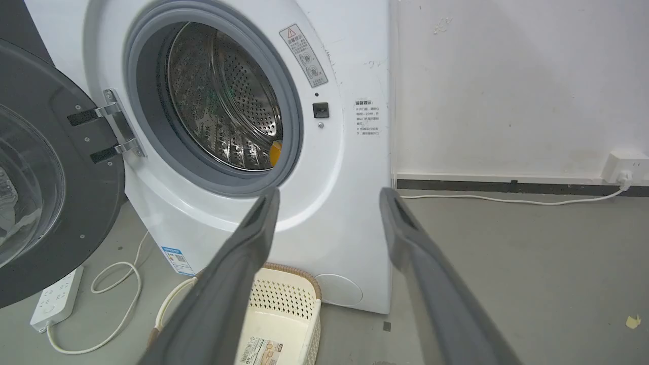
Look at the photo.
estimated depth of the spot at x=572, y=120 = 698 millimeters
the spot at x=171, y=191 distance to camera = 553 millimeters
depth to the spot at x=455, y=87 = 745 millimeters
depth reading for the spot at x=107, y=52 = 414 millimeters
camera range to the spot at x=126, y=222 = 1054 millimeters
distance camera to the spot at x=142, y=312 = 661 millimeters
